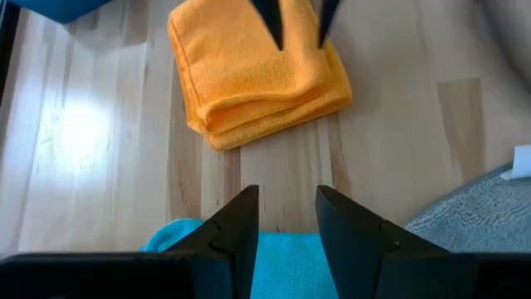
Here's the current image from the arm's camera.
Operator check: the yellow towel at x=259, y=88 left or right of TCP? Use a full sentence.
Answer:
To grasp the yellow towel at x=259, y=88, the jaws have to slide left.
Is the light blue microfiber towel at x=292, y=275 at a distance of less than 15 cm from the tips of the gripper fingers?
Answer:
Yes
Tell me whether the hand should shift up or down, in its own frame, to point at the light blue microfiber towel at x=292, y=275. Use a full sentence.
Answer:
In the end effector's frame, pointing straight at the light blue microfiber towel at x=292, y=275 requires the gripper to move down.
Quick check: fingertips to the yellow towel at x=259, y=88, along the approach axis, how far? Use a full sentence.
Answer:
Along the tool axis, the yellow towel at x=259, y=88 sits beyond the tool tip by 15.4 cm.
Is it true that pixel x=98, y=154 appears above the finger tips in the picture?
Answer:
Yes.
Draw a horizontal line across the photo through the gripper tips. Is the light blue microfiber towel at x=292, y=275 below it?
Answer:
Yes.
